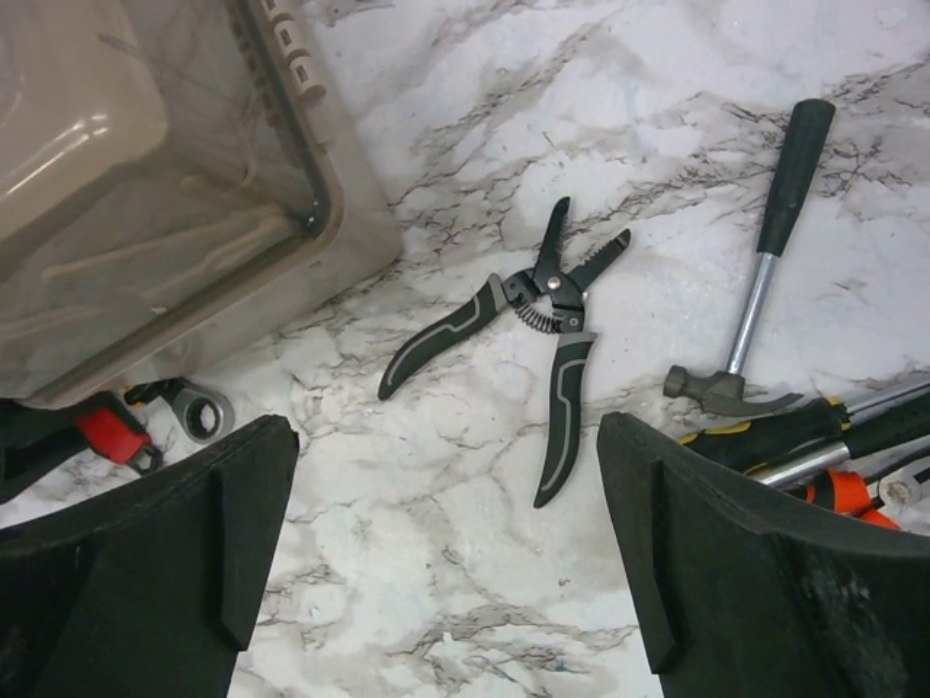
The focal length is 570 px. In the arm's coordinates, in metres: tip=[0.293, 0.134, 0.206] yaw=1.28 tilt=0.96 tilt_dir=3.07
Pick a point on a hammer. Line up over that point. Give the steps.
Hammer: pixel (718, 391)
Where the gripper would land: (556, 402)
Error right in the image: about 0.084 m
Error up in the image: about 0.005 m
Image right, in the arm's axes = (cos(yaw), sin(yaw)) = (cos(1.28), sin(1.28)) = (0.287, 0.958)
Image up, in the arm's axes = (-sin(yaw), cos(yaw)) = (-0.958, 0.287)
Move = error right * image right + error up * image up = 0.084 * (0.287, 0.958) + 0.005 * (-0.958, 0.287) = (0.019, 0.082) m
Target = tip + move = (0.293, 0.134) + (0.019, 0.082) = (0.312, 0.216) m
Length of the move = sqrt(0.019^2 + 0.082^2) = 0.084 m
Lined up already (within 0.02 m)? 0.084 >= 0.02, so no
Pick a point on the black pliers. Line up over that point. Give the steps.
Black pliers: pixel (538, 282)
Where the gripper would land: (556, 402)
Error right in the image: about -0.009 m
Error up in the image: about 0.068 m
Image right, in the arm's axes = (cos(yaw), sin(yaw)) = (cos(1.28), sin(1.28)) = (0.287, 0.958)
Image up, in the arm's axes = (-sin(yaw), cos(yaw)) = (-0.958, 0.287)
Move = error right * image right + error up * image up = -0.009 * (0.287, 0.958) + 0.068 * (-0.958, 0.287) = (-0.068, 0.011) m
Target = tip + move = (0.293, 0.134) + (-0.068, 0.011) = (0.225, 0.145) m
Length of the move = sqrt((-0.068)^2 + 0.011^2) = 0.069 m
Lined up already (within 0.02 m)? 0.069 >= 0.02, so no
